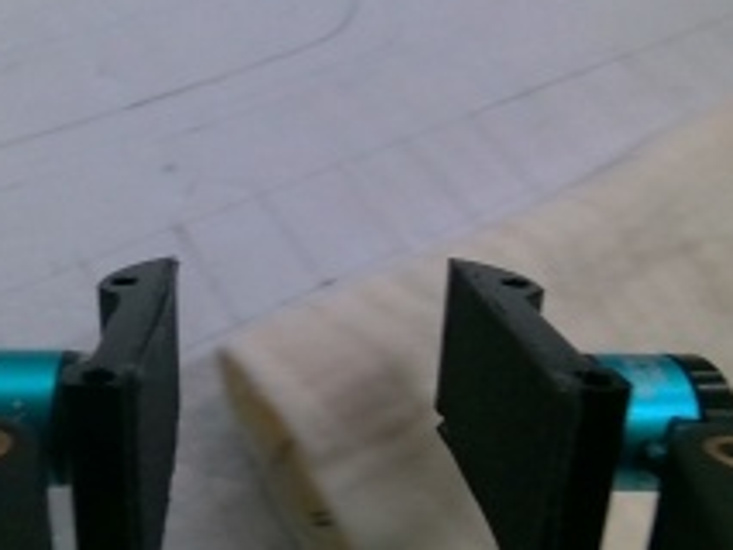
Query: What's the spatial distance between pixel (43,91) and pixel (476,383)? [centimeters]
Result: 11.1
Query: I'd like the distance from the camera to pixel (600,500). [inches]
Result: 3.0
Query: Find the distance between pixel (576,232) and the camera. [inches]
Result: 6.5
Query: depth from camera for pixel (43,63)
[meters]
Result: 0.154
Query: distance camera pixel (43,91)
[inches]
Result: 5.9
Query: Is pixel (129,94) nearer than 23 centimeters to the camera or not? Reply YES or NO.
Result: YES.
